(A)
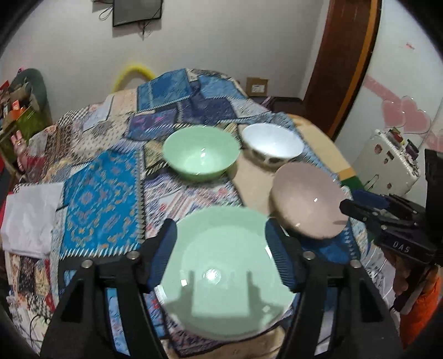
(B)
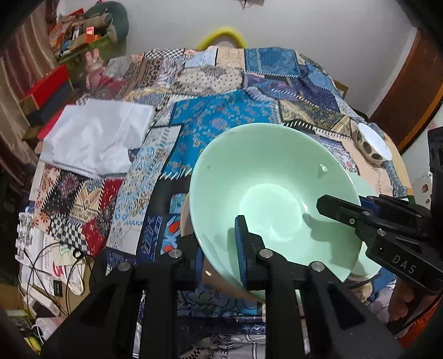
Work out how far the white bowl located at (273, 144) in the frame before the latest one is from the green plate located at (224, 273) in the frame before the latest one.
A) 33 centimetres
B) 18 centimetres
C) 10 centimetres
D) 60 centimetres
A
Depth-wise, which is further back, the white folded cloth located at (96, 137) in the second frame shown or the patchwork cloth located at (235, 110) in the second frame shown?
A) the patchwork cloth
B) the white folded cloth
B
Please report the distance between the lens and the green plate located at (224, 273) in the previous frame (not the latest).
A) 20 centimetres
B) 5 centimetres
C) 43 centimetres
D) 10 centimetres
A
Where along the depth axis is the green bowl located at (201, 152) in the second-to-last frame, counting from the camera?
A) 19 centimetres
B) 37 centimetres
B
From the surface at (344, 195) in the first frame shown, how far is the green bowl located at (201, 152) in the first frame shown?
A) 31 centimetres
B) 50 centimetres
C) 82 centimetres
A
